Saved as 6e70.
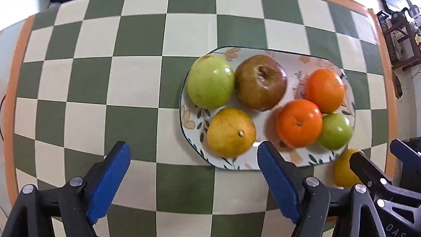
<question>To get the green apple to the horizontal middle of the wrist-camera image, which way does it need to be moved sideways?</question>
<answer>left</answer>
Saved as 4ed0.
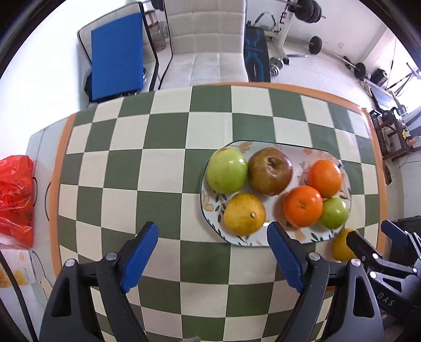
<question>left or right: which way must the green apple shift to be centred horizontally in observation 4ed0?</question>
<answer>left</answer>
